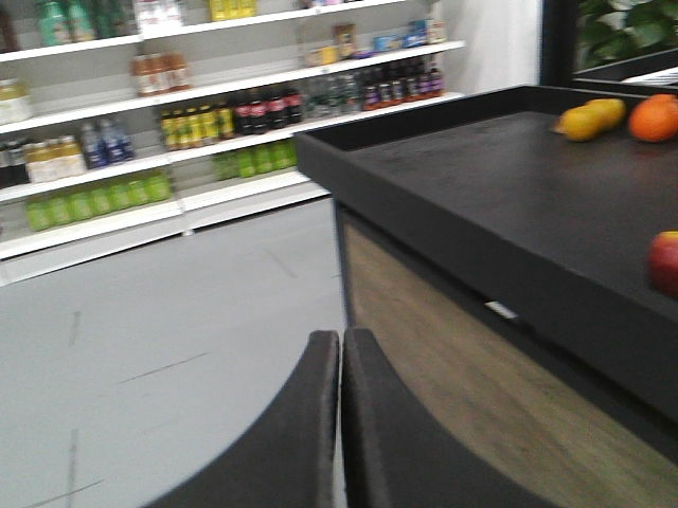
(1) Between the point at [113, 414] and the point at [174, 274], which is nearer the lens?
Solution: the point at [113, 414]
(2) depth from camera for the point at [528, 470]
A rough figure will do.
Solution: 0.8 m
(3) distance from camera to the point at [402, 21]? A rough figure will do.
Solution: 3.4 m
(4) Tell me: the point at [45, 276] or the point at [31, 449], which is nearer the camera?
Solution: the point at [31, 449]
(5) Need depth of the point at [152, 267] from the camera. A rough figure will do.
Solution: 2.5 m
